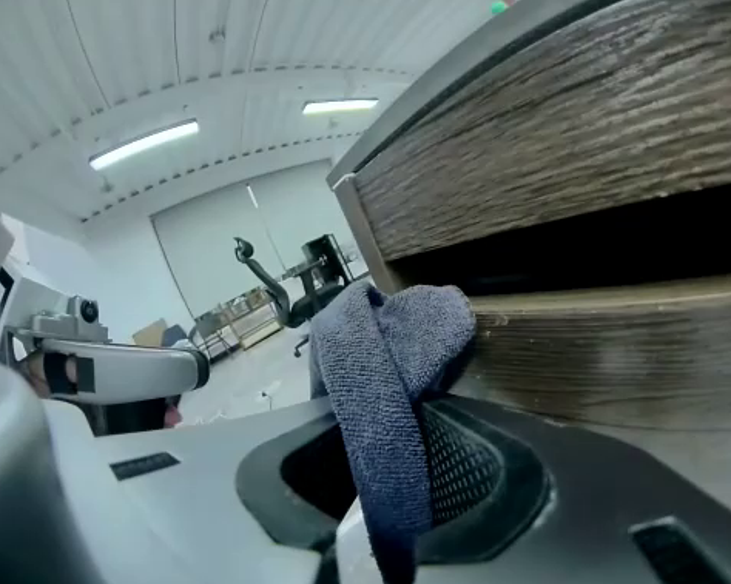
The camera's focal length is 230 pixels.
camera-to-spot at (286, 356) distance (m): 2.23
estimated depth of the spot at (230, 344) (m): 3.43
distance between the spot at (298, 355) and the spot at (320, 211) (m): 3.04
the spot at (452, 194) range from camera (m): 0.08
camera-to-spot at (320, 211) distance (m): 4.27
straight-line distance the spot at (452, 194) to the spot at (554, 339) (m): 0.07
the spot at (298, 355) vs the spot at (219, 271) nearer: spot at (298, 355)
